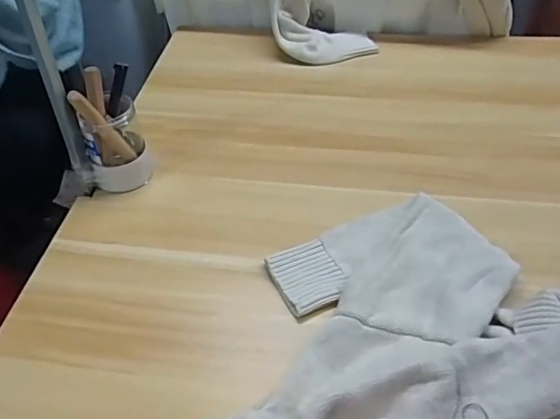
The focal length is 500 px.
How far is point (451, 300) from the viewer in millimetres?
516

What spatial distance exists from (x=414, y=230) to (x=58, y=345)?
41.2 cm

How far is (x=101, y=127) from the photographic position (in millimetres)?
623

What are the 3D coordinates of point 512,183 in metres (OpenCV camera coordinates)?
(0.307, -0.037, 0.688)

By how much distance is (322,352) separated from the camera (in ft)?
1.635

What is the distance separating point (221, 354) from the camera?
511mm

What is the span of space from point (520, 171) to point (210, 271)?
44.0 centimetres

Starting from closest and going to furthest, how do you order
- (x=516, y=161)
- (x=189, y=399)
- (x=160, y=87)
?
(x=189, y=399)
(x=516, y=161)
(x=160, y=87)

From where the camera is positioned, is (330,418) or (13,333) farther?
(13,333)

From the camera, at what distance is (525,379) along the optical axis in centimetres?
45.6

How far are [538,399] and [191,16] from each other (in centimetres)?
86.1

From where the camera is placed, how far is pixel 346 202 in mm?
650

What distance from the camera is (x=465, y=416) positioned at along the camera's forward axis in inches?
17.69

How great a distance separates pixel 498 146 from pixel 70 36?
80.3 centimetres

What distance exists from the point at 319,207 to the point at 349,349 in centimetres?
19.7

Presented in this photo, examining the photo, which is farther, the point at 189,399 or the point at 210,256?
the point at 210,256

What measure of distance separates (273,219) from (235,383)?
0.207 m

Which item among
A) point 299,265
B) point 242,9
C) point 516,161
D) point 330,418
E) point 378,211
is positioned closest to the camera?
point 330,418

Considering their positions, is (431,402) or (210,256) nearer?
(431,402)

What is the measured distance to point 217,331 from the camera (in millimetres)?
527

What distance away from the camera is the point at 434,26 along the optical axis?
37.78 inches

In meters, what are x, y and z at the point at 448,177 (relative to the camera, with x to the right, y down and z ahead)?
(0.224, -0.045, 0.691)

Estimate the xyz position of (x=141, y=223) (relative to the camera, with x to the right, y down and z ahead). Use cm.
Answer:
(-17.7, 1.6, 63.1)
